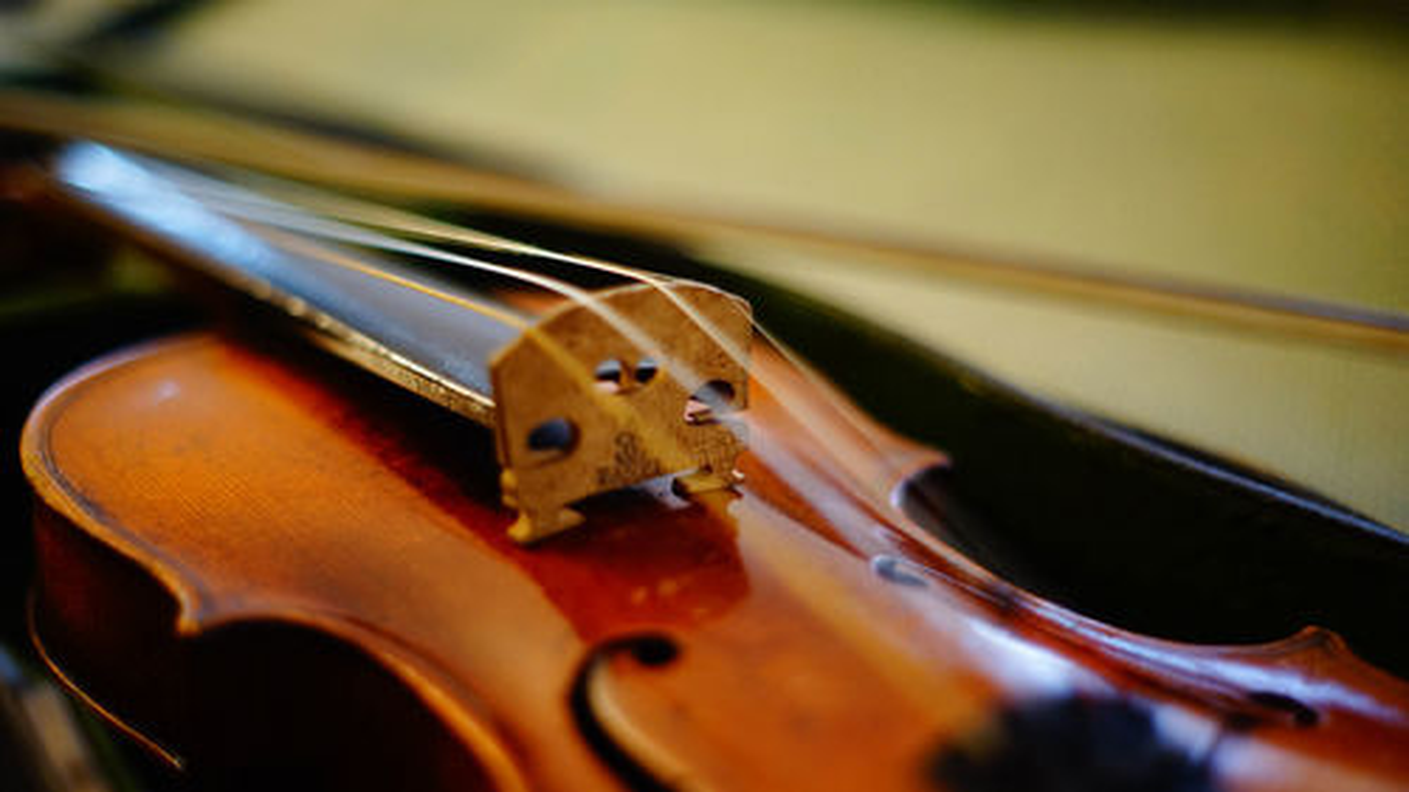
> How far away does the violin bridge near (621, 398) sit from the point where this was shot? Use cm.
18.3 cm
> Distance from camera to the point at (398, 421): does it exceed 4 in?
yes
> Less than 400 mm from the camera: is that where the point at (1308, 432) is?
yes
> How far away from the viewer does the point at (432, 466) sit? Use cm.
21.1 cm
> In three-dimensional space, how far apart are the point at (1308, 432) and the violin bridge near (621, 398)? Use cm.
14.5 cm
